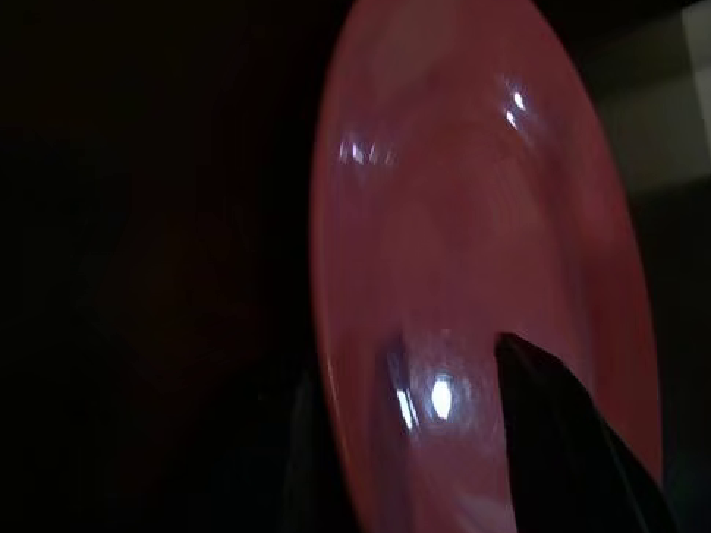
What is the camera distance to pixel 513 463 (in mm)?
88

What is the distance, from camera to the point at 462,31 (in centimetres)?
17.6

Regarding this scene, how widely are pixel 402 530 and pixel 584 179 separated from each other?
16.4 cm

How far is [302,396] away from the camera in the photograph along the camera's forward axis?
0.09 metres

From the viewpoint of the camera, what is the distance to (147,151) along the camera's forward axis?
0.333ft

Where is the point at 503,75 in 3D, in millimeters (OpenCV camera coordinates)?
(50, -64, 202)

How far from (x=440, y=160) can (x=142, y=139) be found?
0.321ft

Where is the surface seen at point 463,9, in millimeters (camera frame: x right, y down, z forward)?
(31, -74, 173)

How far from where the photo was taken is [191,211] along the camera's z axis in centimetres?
10.5

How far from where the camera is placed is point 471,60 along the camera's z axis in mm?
186

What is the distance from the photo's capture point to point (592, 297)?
9.50 inches

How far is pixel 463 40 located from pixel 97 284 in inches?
5.23

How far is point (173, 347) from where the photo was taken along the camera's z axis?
9.9cm

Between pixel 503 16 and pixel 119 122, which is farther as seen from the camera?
pixel 503 16

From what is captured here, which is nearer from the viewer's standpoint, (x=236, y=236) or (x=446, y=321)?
(x=236, y=236)

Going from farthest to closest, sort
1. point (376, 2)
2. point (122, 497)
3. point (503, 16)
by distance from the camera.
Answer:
point (503, 16) → point (376, 2) → point (122, 497)

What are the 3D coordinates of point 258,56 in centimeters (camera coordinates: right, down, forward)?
(-2.0, -4.3, 12.3)

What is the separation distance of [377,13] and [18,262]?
91mm

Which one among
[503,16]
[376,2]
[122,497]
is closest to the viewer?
[122,497]

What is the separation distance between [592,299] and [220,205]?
0.591ft

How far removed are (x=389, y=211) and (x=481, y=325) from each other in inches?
1.82

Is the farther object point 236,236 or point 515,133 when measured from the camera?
point 515,133

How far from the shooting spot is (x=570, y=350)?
226 mm
